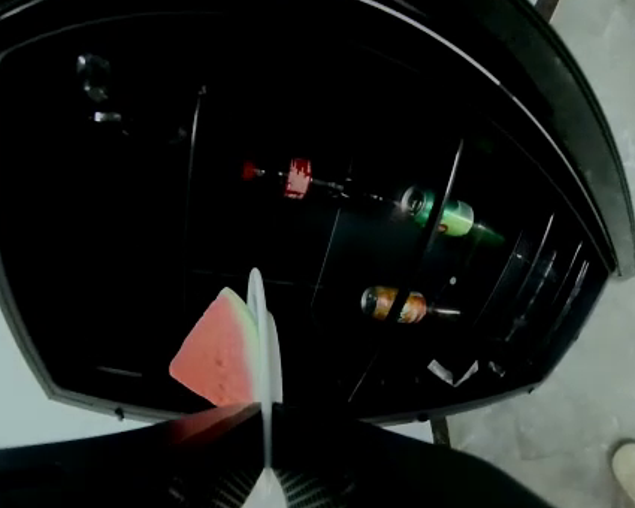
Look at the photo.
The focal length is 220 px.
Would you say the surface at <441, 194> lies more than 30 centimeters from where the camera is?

no

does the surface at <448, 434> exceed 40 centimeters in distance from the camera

yes

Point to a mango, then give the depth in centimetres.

I can't find the mango in this picture.

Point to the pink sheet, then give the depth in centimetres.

I'd need a view that shows the pink sheet, and this one doesn't.

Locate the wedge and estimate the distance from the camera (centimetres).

<214, 356>, 12.3 centimeters

